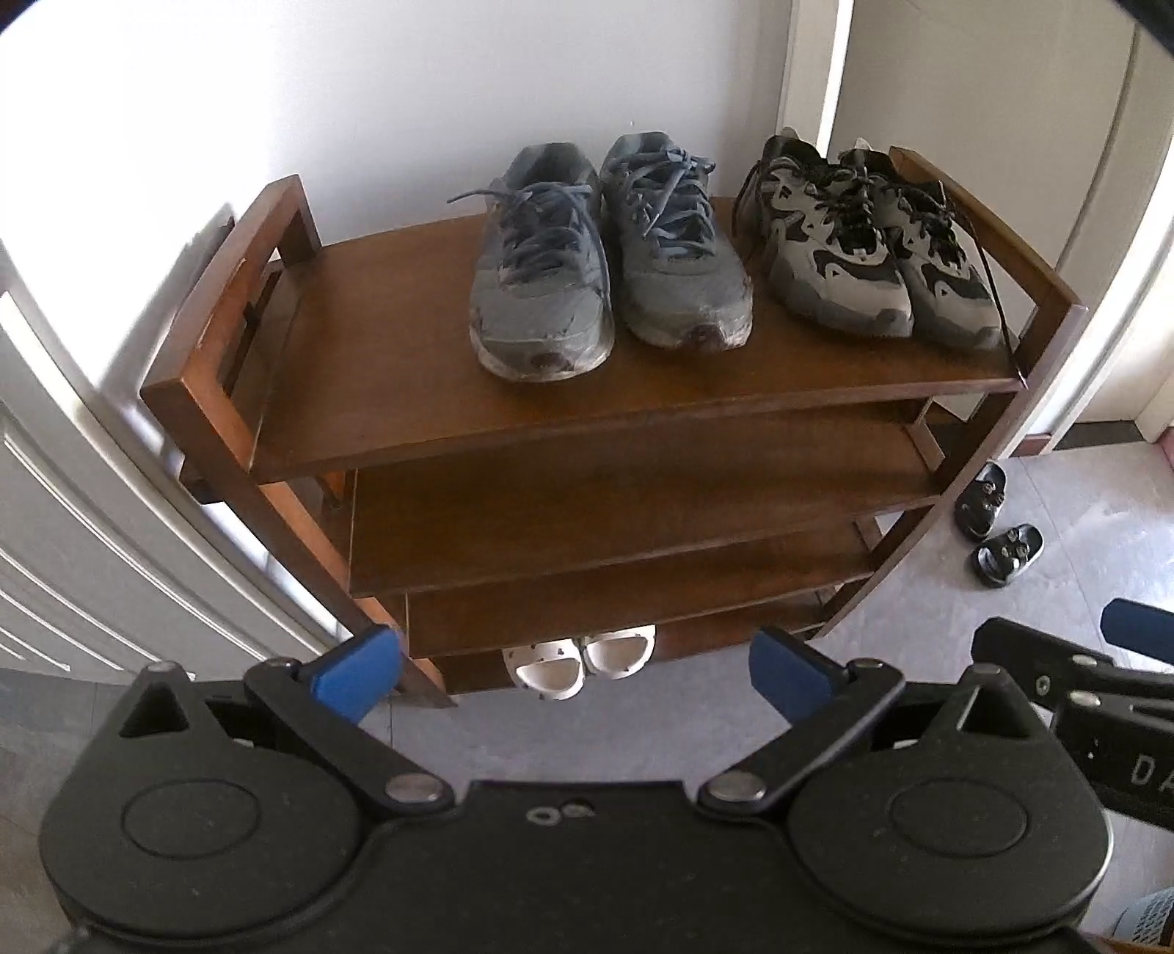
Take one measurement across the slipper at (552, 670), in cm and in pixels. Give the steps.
Real size: about 10.5 cm
Edge pixels: (511, 679), (583, 665)
Size in pixels = sqrt((583 - 511)^2 + (679 - 665)^2) = 73 px
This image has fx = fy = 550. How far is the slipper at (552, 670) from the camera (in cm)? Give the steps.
Distance = focal length * real size / size in pixels = 550 * 10.5 / 73 = 79.1 cm
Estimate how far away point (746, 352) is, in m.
0.35
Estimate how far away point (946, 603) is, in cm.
92.2
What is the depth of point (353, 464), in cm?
31.8
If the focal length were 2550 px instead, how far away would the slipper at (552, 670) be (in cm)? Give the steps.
Distance = focal length * real size / size in pixels = 2550 * 10.5 / 73 = 366.8 cm
